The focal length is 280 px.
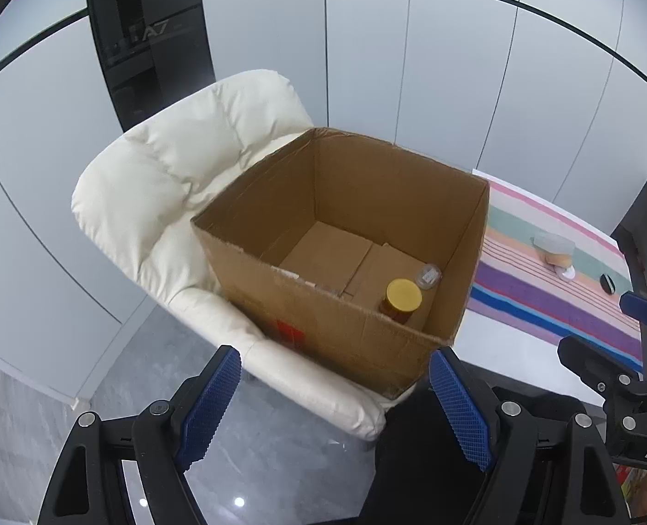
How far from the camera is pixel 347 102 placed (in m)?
1.38

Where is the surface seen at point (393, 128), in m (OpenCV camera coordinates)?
(0.367, -0.725, 1.367)

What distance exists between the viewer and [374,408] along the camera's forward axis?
0.949 feet

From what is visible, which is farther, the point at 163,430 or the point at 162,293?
the point at 162,293

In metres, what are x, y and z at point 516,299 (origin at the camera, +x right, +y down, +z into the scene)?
(0.342, 0.061, 0.416)

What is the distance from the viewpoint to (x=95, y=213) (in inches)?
11.41

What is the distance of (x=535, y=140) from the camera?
0.95m

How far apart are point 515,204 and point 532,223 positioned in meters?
0.07

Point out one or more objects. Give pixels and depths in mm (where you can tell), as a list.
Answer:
- small clear container (429, 276)
- cream armchair (161, 181): 384 mm
- grey glossy floor (262, 447): 654 mm
- open cardboard box (290, 300): 282 mm
- dark glass column (152, 43)
- yellow lid (403, 298): 400 mm

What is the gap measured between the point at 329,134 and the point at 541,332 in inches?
19.46

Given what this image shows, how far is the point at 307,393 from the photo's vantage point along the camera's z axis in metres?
0.27

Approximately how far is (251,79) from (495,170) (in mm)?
1258

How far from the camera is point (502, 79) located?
0.85 metres

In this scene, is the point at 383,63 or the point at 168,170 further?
the point at 383,63

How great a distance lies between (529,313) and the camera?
15.58 inches

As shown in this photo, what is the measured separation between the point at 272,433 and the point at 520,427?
78.6cm

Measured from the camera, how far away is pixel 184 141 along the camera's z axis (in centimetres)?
41.2
